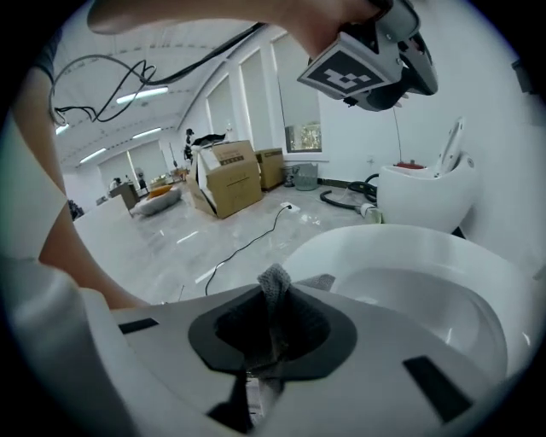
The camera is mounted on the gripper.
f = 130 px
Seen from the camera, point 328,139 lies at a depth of 150 cm.
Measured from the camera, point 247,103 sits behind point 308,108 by 69 cm.
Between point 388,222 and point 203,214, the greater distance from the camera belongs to point 203,214.
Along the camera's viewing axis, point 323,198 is 133 cm out.
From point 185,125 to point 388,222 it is 754 cm.
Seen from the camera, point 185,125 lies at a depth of 440 cm.
